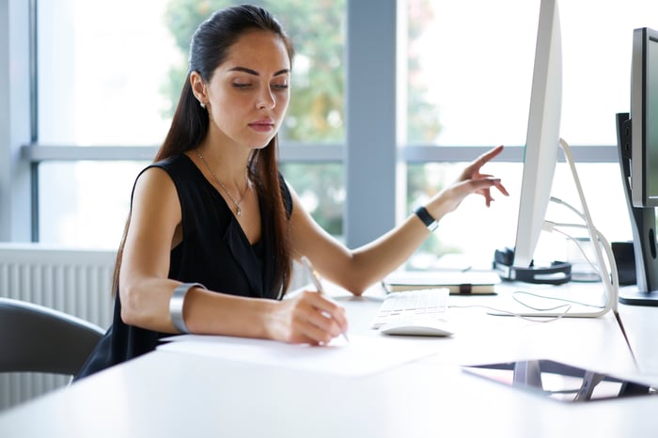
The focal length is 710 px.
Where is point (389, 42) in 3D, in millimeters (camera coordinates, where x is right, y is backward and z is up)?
(219, -2553, 636)

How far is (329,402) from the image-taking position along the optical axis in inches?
33.4

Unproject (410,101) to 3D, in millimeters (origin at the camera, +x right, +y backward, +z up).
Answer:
(312, -2717, 450)

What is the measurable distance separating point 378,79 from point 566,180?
762 mm

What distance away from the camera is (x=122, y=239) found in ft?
5.26

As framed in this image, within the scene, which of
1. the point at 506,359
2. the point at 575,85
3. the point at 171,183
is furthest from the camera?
the point at 575,85

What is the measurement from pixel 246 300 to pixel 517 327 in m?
0.54

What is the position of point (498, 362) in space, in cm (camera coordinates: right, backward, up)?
(26, -109, -22)

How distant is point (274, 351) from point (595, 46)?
1869 mm

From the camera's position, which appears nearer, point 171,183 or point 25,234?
point 171,183

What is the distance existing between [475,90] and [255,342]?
1752 millimetres

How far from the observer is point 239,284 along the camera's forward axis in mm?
1587

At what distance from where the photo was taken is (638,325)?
55.4 inches

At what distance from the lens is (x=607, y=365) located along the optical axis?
109 centimetres

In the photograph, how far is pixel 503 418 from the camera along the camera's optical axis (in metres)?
0.81

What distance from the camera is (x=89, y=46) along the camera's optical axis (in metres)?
3.20

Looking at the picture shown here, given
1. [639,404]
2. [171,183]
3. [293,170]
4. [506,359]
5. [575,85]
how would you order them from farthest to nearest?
[293,170], [575,85], [171,183], [506,359], [639,404]

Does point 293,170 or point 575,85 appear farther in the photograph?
point 293,170

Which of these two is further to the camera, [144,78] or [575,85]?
[144,78]

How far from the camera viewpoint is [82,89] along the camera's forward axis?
3223 millimetres

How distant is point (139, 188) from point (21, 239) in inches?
72.5

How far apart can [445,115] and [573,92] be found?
463 millimetres

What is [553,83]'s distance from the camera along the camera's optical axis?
131cm
